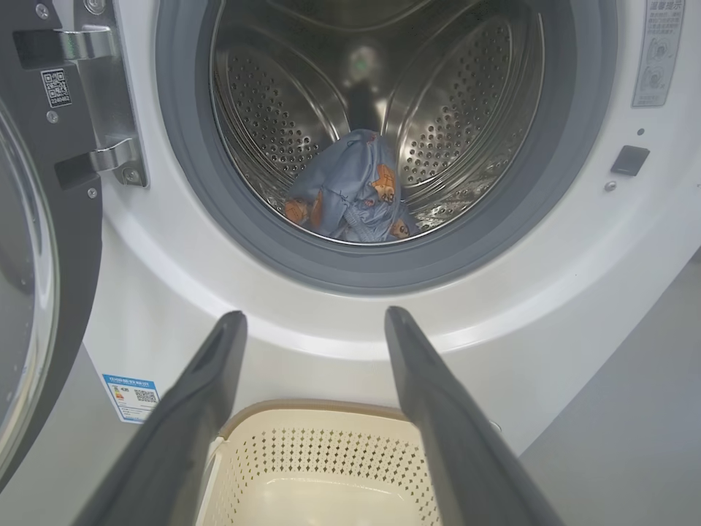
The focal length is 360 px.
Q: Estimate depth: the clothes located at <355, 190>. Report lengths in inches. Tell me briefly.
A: 15.9 inches from the camera.
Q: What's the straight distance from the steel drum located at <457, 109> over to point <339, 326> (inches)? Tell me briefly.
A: Approximately 15.8 inches.
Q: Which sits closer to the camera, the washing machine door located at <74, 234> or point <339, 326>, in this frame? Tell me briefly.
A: The washing machine door located at <74, 234>, I think.
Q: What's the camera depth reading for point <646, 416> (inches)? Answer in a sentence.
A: It's about 26.4 inches away.
